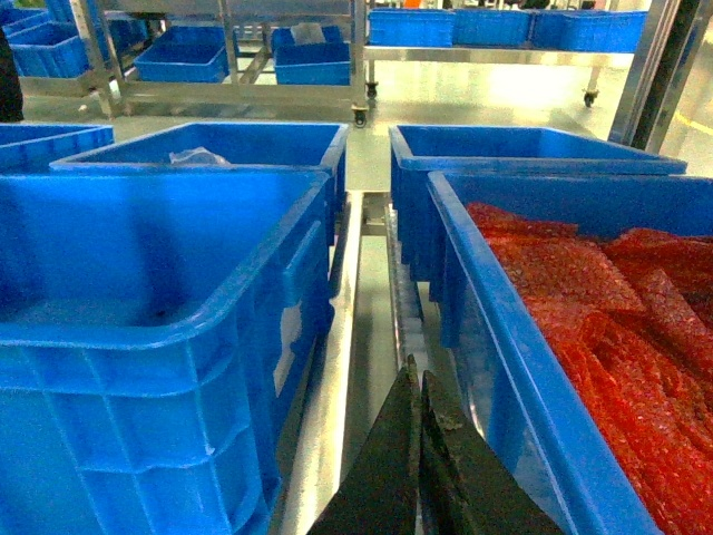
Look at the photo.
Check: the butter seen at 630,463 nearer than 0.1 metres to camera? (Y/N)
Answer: I can't spot any butter.
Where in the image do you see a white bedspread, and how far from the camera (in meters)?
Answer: I don't see a white bedspread.
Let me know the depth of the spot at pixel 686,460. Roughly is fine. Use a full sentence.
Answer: From the viewpoint of this photo, the spot at pixel 686,460 is 0.21 metres away.
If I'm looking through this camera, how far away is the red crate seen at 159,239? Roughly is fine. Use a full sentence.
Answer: I can't tell, because I don't see any red crate.
